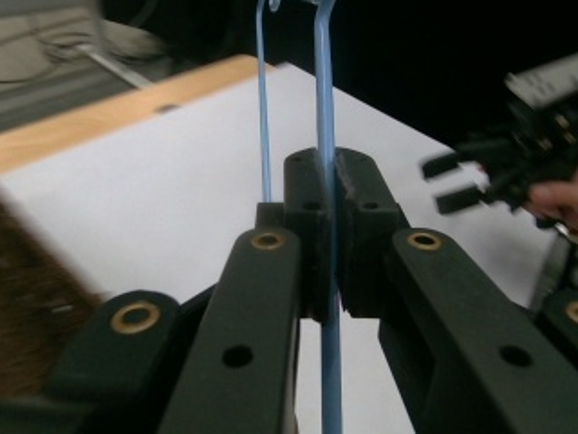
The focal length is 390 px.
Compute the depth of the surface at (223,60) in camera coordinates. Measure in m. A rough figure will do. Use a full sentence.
The surface at (223,60) appears at a camera distance of 1.68 metres.
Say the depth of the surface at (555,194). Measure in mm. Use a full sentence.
Measured from the camera, the surface at (555,194) is 340 millimetres away.
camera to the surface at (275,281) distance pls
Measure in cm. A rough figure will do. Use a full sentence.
Looking through the camera, the surface at (275,281) is about 7 centimetres away.
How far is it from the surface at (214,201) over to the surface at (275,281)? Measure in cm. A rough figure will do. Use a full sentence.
The distance from the surface at (214,201) to the surface at (275,281) is 38 centimetres.
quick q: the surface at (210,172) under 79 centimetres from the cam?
yes
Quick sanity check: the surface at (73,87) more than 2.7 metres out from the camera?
no
